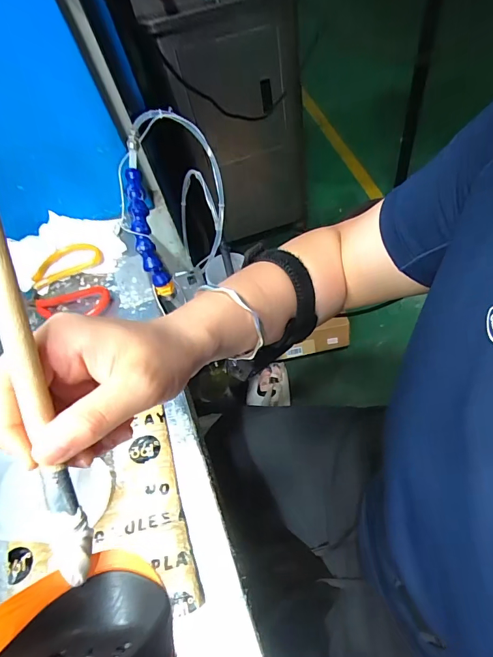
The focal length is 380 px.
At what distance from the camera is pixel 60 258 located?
622 millimetres

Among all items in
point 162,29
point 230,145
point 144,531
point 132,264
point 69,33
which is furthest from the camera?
point 230,145

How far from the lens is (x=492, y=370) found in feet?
0.521

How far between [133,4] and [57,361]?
1238 millimetres

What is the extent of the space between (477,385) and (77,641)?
0.743ft

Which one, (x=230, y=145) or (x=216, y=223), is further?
(x=230, y=145)

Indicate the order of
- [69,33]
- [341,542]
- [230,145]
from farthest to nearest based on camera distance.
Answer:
[230,145] > [69,33] > [341,542]

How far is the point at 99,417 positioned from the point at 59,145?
539mm

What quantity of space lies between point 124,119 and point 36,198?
0.551 feet

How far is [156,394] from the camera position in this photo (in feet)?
0.627

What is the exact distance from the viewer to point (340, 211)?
205.0 centimetres

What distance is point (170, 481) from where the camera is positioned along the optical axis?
393 mm

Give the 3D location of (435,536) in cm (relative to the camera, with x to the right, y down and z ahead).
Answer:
(10.8, 11.9, 18.4)

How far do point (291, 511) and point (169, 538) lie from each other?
0.202 m

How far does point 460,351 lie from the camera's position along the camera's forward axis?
182 mm

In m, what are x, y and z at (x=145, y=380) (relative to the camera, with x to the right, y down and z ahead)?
(-0.046, 0.028, 0.188)

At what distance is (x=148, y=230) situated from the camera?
20.93 inches

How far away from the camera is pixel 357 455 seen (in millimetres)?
404

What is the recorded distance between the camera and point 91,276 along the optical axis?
621 millimetres

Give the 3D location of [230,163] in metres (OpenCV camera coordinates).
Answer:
(-0.034, -0.575, 1.589)

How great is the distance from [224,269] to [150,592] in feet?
1.698

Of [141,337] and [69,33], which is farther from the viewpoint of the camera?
[69,33]

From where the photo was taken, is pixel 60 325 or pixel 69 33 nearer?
pixel 60 325
